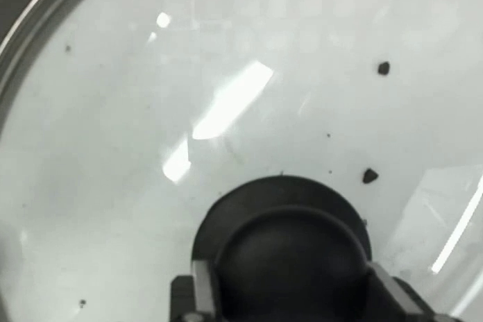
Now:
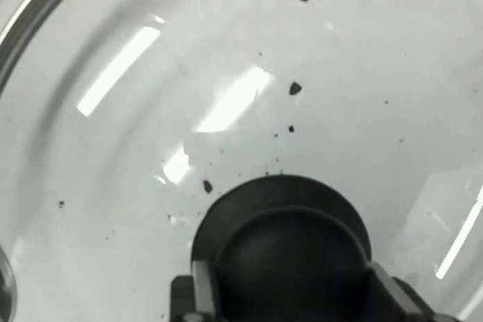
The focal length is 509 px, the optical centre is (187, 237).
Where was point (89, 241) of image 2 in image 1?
out of view
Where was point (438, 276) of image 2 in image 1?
out of view
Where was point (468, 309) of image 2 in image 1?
out of view
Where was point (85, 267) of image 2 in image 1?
out of view
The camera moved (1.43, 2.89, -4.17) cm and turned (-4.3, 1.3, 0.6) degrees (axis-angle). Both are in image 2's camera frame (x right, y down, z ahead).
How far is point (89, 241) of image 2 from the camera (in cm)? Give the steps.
In image 1: out of view, so can't triangulate
Depth by eye ≈ 27.0 cm
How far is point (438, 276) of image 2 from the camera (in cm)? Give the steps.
In image 1: out of view, so can't triangulate
Depth by eye ≈ 26.4 cm
